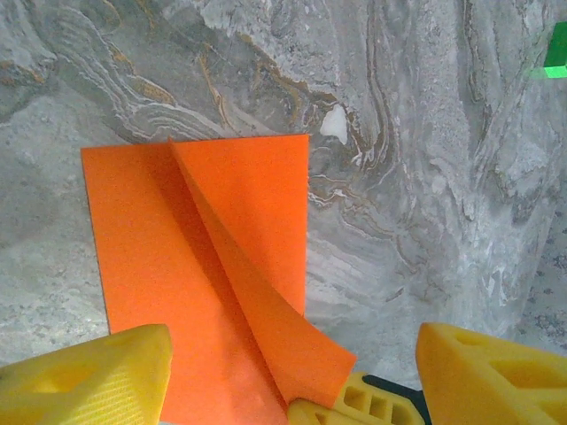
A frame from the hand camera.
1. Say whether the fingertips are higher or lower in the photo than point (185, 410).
higher
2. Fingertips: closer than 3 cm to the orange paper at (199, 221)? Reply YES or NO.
NO
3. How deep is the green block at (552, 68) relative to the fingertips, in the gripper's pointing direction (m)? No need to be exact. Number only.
0.34
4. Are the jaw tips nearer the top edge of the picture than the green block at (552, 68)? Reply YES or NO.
NO
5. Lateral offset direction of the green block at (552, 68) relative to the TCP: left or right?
right
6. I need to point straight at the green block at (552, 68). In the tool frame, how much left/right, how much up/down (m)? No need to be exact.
right by 0.28, up by 0.05
